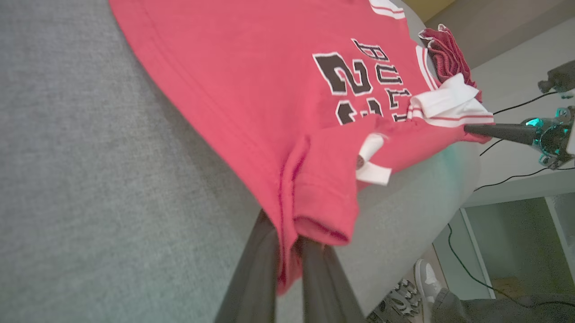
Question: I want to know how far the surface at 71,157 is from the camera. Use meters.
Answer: Approx. 0.096 meters.

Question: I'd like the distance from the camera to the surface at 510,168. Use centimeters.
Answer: Approx. 88.0 centimeters.

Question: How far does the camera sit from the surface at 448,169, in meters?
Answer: Approx. 0.352 meters.

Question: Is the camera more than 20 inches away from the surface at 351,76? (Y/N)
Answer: N.

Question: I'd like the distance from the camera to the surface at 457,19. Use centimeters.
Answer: Approx. 71.5 centimeters.

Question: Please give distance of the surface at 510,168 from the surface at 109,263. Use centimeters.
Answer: Approx. 128.8 centimeters.

